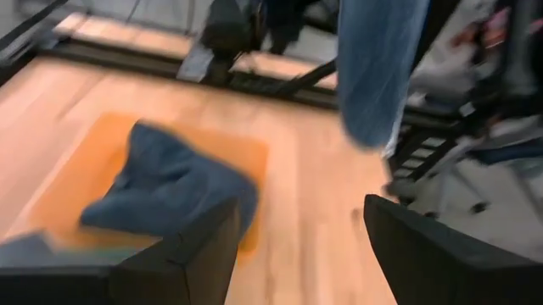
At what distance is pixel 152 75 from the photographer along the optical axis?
0.58m

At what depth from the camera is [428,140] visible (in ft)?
2.25

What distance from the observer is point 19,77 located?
502 mm

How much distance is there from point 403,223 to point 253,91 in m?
0.55

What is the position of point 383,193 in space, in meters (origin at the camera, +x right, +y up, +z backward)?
(0.203, -0.071, -0.509)

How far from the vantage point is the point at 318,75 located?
577 mm

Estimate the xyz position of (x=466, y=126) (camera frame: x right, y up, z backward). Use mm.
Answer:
(477, 71, -674)

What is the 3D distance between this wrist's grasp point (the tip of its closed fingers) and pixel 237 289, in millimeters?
292

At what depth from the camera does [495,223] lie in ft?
5.13

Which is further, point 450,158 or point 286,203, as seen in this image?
point 450,158

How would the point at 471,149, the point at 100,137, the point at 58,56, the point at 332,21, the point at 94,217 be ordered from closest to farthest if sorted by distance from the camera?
the point at 94,217 < the point at 100,137 < the point at 58,56 < the point at 471,149 < the point at 332,21

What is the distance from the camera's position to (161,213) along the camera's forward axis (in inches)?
11.99

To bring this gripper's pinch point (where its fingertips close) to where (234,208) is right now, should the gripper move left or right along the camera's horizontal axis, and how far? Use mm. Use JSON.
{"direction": "left", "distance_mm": 23}

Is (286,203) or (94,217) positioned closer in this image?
(94,217)

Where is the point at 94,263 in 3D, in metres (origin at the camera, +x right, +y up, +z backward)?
(-0.179, -0.108, -0.272)

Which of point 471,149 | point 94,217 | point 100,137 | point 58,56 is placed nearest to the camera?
point 94,217

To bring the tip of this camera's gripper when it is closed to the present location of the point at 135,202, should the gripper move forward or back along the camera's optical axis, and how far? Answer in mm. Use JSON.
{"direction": "forward", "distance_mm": 193}

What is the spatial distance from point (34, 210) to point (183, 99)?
0.30 meters

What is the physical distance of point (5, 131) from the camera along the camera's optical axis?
426 mm

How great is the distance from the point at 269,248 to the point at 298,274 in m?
0.05

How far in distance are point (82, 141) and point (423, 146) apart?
74.3 cm

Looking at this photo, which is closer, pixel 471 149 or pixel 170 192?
pixel 170 192

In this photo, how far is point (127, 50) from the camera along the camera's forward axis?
596 millimetres

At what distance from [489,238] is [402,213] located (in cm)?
184.4

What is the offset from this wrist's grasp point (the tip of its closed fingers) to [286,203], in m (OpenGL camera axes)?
(0.011, -0.060, -0.340)

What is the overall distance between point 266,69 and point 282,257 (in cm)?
45.8

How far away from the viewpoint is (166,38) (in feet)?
2.23
